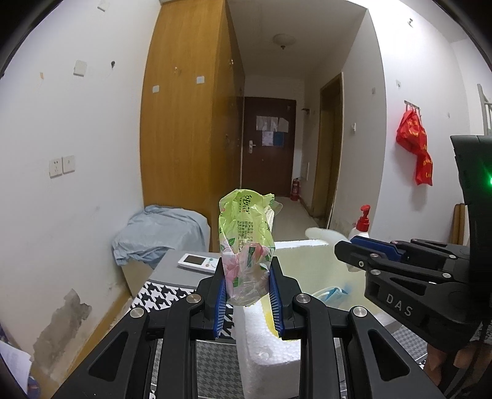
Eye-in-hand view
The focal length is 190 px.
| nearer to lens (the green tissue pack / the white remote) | the green tissue pack |
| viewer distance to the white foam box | 109 millimeters |
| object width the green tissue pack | 34 millimeters |
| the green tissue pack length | 76 millimeters |
